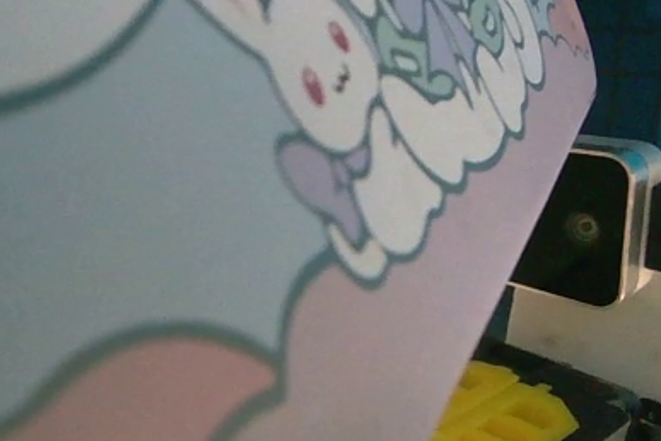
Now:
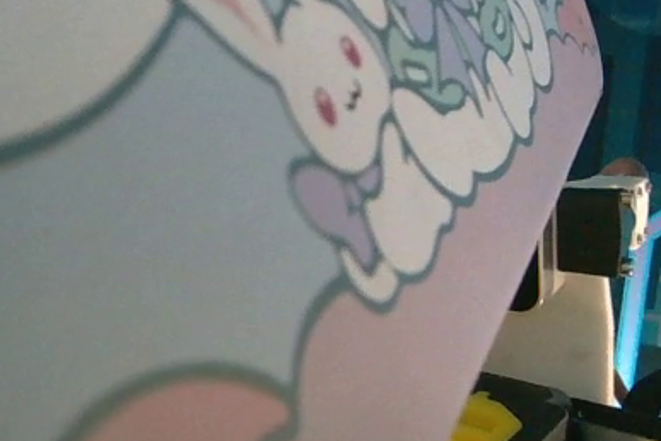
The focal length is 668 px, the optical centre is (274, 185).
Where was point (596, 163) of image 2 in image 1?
[652, 132]
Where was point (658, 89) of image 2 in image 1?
out of view
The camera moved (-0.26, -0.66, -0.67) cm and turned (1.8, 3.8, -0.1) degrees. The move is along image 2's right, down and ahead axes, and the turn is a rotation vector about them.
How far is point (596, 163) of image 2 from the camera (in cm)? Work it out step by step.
Match in image 1: (652, 132)
Lens distortion: small
Corrected for the turn = (652, 132) rotated by (-1.8, -3.8, 0.1) degrees = (595, 155)
Disparity in y = 155 - 163 = -8 px, too small to triangulate
Depth ≈ 59.4 cm
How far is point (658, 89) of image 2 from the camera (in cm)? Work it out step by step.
Match in image 1: out of view, so can't triangulate
Depth ≈ 56.5 cm
